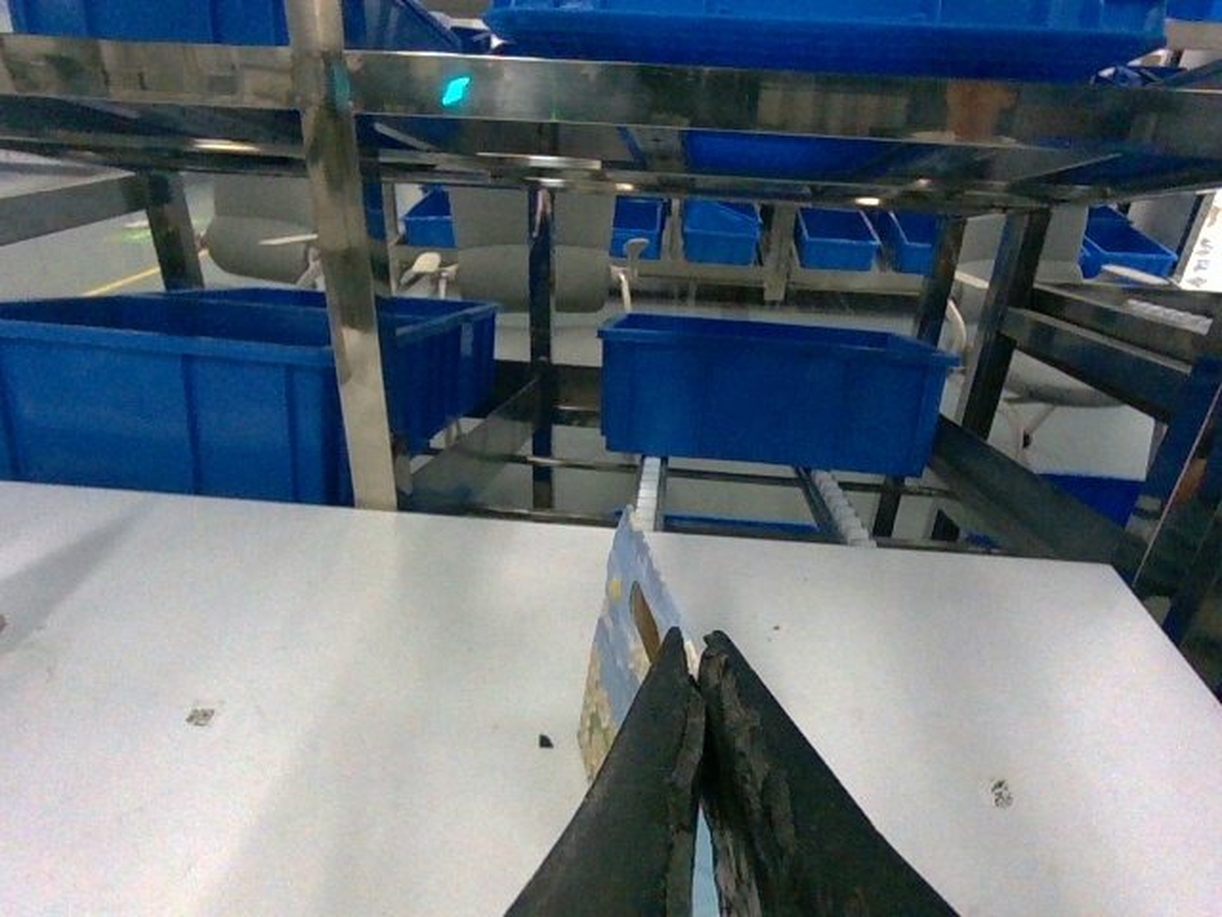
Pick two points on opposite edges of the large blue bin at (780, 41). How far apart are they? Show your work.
Actual size: about 39.6 cm
Edge pixels: (512, 41), (1161, 41)
Size in pixels = 1161 - 512 = 649 px
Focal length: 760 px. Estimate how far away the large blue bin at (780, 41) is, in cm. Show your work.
Distance from the camera = focal length * actual size / size in pixels = 760 * 39.6 / 649 = 46.4 cm
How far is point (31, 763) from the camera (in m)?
0.421
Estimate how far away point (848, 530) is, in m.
0.830
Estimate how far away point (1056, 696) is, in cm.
49.8
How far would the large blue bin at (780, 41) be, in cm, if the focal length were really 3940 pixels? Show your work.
Distance from the camera = focal length * actual size / size in pixels = 3940 * 39.6 / 649 = 240.4 cm
